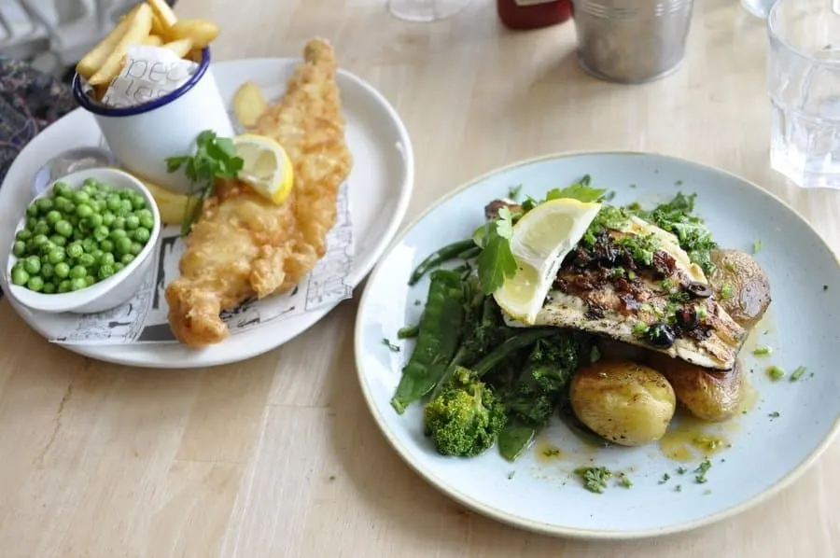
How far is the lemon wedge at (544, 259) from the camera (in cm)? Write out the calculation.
Edge pixels: (574, 199), (506, 317)
Actual size ≈ 7.7 cm
Size in pixels = √((574 − 506)² + (317 − 199)²) = 136 px
Focal length ≈ 1050 px
Distance = focal length × actual size ÷ size in pixels = 1050 × 7.7 ÷ 136 = 59.4 cm
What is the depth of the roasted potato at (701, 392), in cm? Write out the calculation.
Edge pixels: (649, 364), (742, 374)
Actual size ≈ 5.0 cm
Size in pixels = √((742 − 649)² + (374 − 364)²) = 94 px
Distance = focal length × actual size ÷ size in pixels = 1050 × 5.0 ÷ 94 = 55.9 cm
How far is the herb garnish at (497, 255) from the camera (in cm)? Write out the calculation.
Edge pixels: (504, 206), (485, 294)
Actual size ≈ 5.1 cm
Size in pixels = √((504 − 485)² + (294 − 206)²) = 90 px
Distance = focal length × actual size ÷ size in pixels = 1050 × 5.1 ÷ 90 = 59.5 cm
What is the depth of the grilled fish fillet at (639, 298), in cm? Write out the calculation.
Edge pixels: (552, 284), (746, 334)
Actual size ≈ 11.1 cm
Size in pixels = √((746 − 552)² + (334 − 284)²) = 200 px
Distance = focal length × actual size ÷ size in pixels = 1050 × 11.1 ÷ 200 = 58.3 cm
